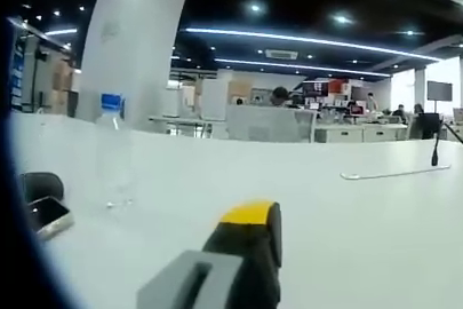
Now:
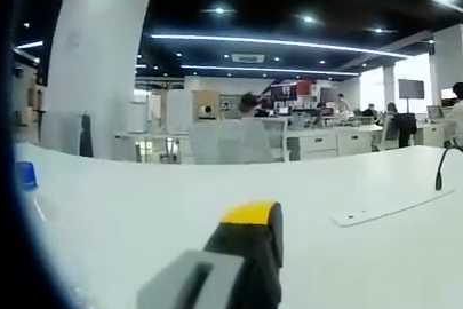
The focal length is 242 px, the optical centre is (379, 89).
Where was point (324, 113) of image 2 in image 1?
[353, 111]
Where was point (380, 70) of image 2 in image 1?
[411, 72]
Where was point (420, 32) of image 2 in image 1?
[450, 36]
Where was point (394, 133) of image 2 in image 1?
[418, 131]
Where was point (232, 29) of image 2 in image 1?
[266, 26]
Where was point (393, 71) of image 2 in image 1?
[424, 74]
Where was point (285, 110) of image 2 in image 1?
[315, 106]
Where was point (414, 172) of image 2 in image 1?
[420, 155]
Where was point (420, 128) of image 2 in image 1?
[444, 129]
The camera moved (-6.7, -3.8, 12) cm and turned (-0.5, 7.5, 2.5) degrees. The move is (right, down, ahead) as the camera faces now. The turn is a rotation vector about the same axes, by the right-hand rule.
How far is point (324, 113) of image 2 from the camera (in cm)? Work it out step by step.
Same point in image 1: (353, 111)
Lens distortion: small
Without the rotation = (353, 111) rotated by (0.5, -7.5, -2.5) degrees = (321, 111)
Parallax in x = 321 - 324 = -3 px, too small to triangulate
Estimated depth ≈ 551.4 cm
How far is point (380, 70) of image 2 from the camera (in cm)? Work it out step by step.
Same point in image 1: (411, 72)
Lens distortion: small
Without the rotation = (411, 72) rotated by (0.5, -7.5, -2.5) degrees = (378, 69)
Parallax in x = 378 - 380 = -2 px, too small to triangulate
Estimated depth ≈ 659.8 cm
